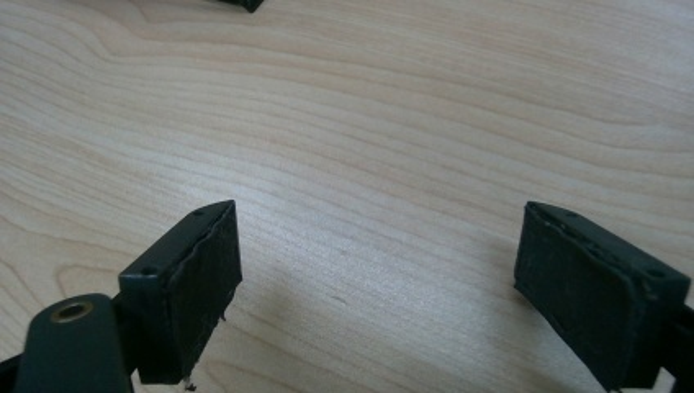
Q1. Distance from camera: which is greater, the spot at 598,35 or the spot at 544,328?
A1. the spot at 598,35

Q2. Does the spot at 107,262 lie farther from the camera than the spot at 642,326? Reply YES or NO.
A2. YES

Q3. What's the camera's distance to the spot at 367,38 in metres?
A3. 0.155 meters

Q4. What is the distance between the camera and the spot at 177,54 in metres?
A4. 0.165 meters

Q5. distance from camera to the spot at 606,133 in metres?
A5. 0.122 meters

